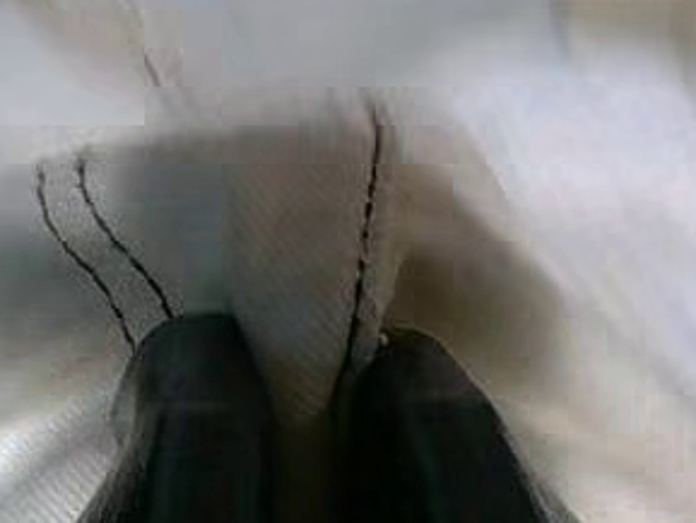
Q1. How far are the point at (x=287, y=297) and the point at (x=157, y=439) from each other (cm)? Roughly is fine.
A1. 2

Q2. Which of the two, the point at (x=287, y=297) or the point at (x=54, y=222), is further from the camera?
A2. point at (x=54, y=222)

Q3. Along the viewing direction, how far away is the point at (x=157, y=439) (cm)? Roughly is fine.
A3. 7

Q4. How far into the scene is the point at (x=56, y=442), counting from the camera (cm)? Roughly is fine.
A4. 11

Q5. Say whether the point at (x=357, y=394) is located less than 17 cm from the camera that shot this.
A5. Yes

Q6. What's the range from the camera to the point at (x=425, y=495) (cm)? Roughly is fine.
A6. 7

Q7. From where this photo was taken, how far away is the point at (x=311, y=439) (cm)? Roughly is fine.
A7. 8

